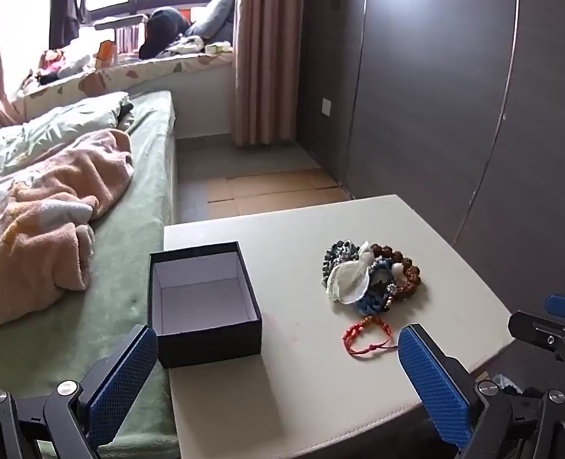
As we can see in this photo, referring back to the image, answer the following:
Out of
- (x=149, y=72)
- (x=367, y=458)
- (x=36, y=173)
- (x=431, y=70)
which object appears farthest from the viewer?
(x=149, y=72)

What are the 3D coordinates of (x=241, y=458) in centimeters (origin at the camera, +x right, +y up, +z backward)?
(-3.3, -19.0, -18.1)

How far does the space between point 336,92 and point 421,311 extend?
1290 mm

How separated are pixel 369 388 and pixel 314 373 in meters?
0.057

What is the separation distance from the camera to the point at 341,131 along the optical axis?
1.367 metres

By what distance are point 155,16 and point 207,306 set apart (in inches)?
81.99

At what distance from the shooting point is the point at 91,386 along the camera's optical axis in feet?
0.200

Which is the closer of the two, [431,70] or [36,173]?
[36,173]

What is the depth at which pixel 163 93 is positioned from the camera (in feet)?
4.433

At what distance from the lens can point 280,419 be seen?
0.215 metres

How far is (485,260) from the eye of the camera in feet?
2.205

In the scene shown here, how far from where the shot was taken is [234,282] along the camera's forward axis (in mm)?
346

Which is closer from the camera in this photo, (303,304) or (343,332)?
(343,332)

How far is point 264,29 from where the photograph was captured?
135.1cm

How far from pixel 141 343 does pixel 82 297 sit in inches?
11.98

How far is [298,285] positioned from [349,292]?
0.064m

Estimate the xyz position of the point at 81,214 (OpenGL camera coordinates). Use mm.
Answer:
(-316, 26, -374)

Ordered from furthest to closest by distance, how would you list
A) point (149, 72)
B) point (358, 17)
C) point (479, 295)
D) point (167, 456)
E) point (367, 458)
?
1. point (149, 72)
2. point (358, 17)
3. point (367, 458)
4. point (479, 295)
5. point (167, 456)

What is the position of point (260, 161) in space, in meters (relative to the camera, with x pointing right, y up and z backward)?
(-0.131, 0.409, -1.700)

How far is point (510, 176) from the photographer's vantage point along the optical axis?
557mm

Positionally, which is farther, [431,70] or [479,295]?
[431,70]

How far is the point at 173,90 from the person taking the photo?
1.534 metres

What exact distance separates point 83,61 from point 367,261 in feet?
8.120
